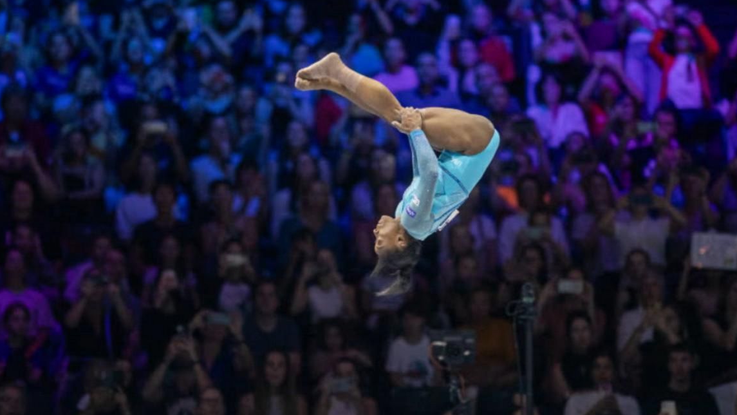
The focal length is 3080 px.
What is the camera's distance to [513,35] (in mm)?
26988

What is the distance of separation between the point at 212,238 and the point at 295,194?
1.22 m

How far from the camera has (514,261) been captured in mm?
22229

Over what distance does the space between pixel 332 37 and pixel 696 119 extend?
3.66 metres

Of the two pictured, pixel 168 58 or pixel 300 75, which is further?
pixel 168 58

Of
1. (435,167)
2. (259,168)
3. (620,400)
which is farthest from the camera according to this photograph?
(259,168)

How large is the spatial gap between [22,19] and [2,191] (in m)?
3.70

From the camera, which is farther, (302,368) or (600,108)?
(600,108)

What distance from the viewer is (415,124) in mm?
13650

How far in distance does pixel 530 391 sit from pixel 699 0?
1259 centimetres

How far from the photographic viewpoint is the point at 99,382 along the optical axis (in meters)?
20.0

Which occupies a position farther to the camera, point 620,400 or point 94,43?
point 94,43

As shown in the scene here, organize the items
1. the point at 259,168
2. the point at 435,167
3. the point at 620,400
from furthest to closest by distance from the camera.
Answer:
the point at 259,168 → the point at 620,400 → the point at 435,167

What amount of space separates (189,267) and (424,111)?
828 cm

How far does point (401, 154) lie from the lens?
83.1 feet

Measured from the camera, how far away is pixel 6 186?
23.0 metres

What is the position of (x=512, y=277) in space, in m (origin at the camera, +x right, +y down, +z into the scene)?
(1.04, 0.50, 22.20)

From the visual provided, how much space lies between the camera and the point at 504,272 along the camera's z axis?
22.4 meters

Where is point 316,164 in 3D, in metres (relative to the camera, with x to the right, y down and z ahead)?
(-0.40, -0.33, 23.74)

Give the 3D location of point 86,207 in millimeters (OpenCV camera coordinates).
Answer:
(-2141, 2, 23367)

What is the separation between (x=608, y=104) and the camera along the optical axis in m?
25.5

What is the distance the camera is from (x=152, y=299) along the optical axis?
2149 centimetres

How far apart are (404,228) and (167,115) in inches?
429
